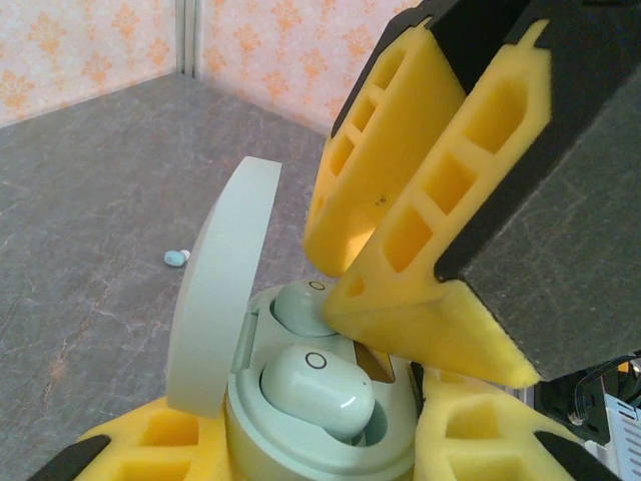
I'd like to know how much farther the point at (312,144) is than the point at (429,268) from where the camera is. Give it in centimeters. 63 centimetres
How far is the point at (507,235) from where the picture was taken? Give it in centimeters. 5 centimetres
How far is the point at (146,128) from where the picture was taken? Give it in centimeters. 61 centimetres
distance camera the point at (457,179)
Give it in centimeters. 7 centimetres
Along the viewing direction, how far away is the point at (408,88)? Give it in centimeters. 9 centimetres
